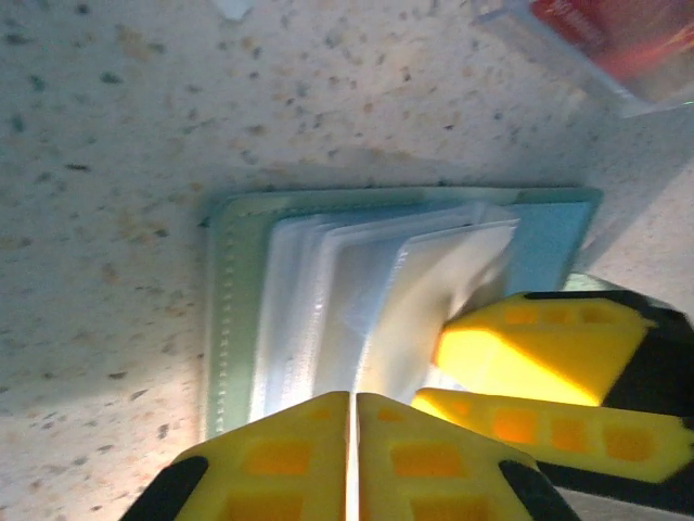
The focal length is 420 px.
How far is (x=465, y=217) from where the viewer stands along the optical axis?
12.2cm

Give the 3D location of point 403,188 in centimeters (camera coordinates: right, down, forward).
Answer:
(1.5, -1.9, 11.2)

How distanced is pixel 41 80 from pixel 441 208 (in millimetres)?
91

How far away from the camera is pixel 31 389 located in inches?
3.10

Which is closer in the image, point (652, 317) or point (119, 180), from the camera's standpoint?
point (119, 180)

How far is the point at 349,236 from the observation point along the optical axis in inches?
3.82

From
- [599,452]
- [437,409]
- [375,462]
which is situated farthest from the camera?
[437,409]

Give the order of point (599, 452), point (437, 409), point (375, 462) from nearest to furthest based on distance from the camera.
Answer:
point (375, 462)
point (599, 452)
point (437, 409)

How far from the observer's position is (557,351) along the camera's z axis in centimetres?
13.1

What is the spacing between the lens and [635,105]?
154 millimetres

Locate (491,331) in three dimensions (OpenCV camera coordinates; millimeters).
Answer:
(47, 23, 137)

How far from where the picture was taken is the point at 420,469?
0.07m

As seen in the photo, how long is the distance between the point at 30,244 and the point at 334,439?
60 millimetres

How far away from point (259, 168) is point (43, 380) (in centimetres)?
5.8

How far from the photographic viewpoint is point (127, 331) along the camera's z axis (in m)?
0.09

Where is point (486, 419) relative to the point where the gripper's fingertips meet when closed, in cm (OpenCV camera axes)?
(3.3, 0.5, 1.1)

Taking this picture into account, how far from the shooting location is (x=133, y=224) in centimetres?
7.7

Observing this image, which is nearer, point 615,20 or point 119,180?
point 119,180

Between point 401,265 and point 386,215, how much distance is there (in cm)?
1.5

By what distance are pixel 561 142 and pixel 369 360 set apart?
0.10 m

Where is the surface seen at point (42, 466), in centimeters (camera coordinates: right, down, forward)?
(-6.3, 4.3, 8.7)

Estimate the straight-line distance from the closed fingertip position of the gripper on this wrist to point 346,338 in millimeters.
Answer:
24

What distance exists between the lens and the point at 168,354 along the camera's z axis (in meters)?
0.09

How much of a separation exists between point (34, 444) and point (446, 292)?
11.0cm

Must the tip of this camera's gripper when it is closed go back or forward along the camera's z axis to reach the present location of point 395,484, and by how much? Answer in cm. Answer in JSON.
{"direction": "back", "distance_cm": 3.4}

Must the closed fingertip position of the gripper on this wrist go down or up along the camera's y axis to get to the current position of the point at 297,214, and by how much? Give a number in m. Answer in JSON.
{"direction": "up", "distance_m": 0.044}

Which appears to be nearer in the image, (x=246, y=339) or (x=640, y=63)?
(x=246, y=339)
